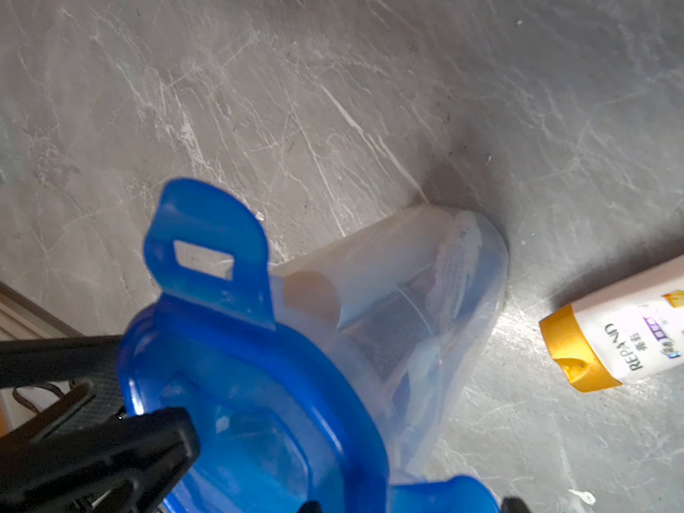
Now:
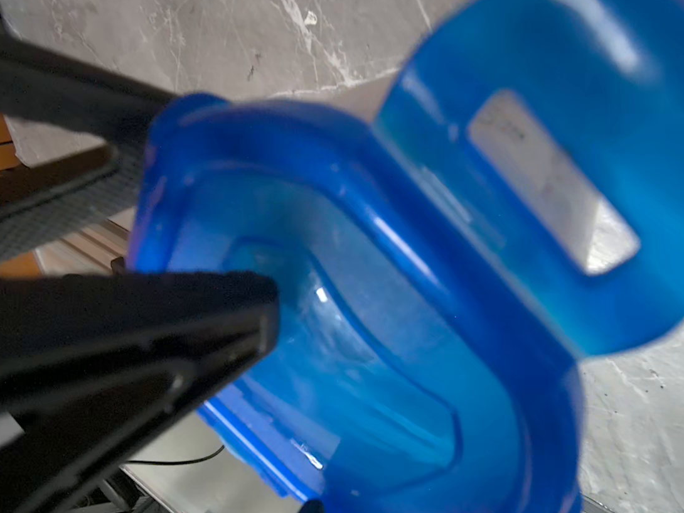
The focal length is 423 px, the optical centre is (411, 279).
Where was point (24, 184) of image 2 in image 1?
moved
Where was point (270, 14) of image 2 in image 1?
hidden
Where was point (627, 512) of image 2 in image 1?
out of view
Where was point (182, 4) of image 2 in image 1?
[156, 185]
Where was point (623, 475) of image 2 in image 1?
out of view
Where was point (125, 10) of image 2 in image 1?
[106, 178]
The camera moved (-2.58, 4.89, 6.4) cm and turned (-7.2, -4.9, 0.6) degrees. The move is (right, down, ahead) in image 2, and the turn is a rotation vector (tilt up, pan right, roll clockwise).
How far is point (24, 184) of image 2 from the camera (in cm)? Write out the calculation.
In image 1: it moved, so can't triangulate
Depth by eye ≈ 7.5 cm
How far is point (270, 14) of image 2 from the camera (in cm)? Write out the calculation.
In image 1: hidden, so can't triangulate
Depth by eye ≈ 21.9 cm
